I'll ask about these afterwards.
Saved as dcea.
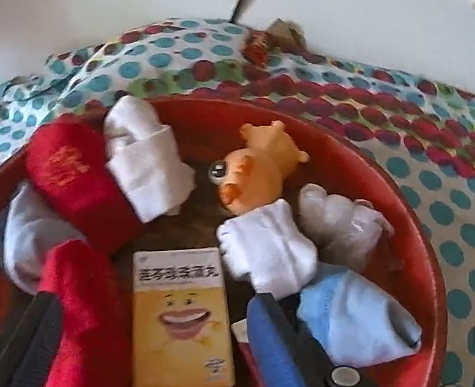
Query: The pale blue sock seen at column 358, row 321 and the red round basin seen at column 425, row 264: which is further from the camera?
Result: red round basin
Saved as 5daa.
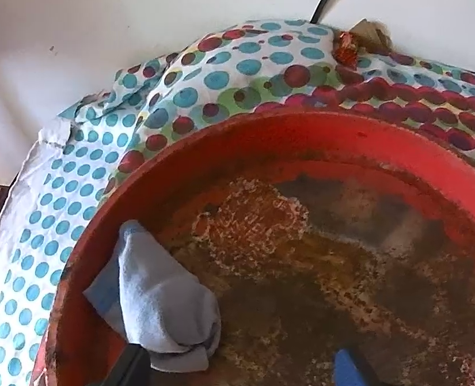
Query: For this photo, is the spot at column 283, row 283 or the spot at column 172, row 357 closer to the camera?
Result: spot at column 172, row 357
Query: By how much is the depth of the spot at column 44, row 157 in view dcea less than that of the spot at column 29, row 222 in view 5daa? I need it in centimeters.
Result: 23.2
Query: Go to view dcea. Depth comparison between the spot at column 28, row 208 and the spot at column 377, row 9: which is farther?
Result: spot at column 377, row 9
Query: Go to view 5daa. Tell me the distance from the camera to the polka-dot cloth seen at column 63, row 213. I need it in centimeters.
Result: 48.0
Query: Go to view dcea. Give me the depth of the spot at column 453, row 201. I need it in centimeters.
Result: 31.9
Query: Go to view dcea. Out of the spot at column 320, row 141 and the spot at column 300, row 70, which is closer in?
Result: spot at column 320, row 141
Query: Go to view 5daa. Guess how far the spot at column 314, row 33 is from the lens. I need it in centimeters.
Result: 37.6
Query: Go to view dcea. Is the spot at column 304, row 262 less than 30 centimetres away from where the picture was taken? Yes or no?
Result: Yes.
